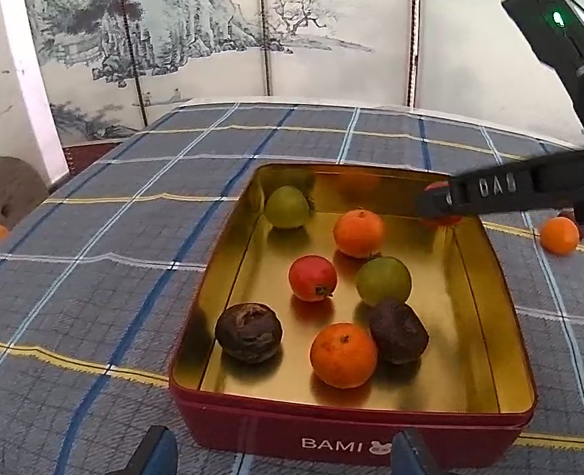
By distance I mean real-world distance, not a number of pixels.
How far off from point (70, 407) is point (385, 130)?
1.721 ft

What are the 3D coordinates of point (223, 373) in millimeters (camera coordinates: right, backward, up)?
(-41, -231, -80)

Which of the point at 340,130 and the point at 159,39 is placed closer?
the point at 340,130

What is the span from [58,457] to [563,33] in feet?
1.060

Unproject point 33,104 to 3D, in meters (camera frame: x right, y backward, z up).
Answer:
(-1.110, -1.488, 0.651)

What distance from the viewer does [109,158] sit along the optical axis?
1.788 feet

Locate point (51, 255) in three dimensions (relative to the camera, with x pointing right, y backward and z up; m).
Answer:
(-0.234, -0.353, -0.007)

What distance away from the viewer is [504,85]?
0.881m

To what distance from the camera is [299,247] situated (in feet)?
1.101

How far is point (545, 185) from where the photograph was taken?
132 millimetres

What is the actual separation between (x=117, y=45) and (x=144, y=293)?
4.470 feet

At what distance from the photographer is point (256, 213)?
0.357 meters

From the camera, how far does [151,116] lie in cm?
144.6

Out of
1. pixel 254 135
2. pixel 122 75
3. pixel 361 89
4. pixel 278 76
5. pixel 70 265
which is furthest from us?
pixel 122 75

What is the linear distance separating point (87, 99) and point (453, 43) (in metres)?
1.327

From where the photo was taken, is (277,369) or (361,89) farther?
(361,89)

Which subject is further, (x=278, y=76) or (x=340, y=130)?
(x=278, y=76)

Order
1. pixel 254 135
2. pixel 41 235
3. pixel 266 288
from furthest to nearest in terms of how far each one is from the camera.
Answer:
pixel 254 135
pixel 41 235
pixel 266 288

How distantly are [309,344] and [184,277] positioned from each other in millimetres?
117

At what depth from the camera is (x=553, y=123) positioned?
87.9cm

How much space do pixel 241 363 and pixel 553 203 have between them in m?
0.190

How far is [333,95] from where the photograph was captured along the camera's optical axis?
3.743ft

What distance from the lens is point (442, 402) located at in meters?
0.210
